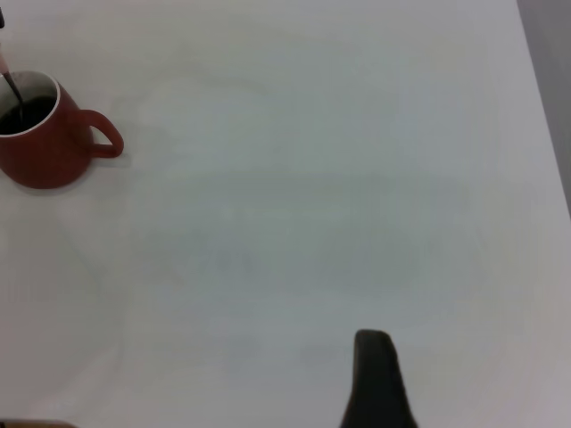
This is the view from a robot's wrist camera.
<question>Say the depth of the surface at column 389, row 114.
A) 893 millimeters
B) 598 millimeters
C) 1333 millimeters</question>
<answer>B</answer>
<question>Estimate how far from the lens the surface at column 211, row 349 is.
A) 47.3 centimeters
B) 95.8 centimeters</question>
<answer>A</answer>
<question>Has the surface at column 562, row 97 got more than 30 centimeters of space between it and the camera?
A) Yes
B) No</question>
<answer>A</answer>
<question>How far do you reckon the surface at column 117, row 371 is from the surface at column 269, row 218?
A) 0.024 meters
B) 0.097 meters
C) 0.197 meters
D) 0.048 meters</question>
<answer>C</answer>
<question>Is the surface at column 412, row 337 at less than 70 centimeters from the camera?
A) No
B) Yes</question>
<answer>B</answer>
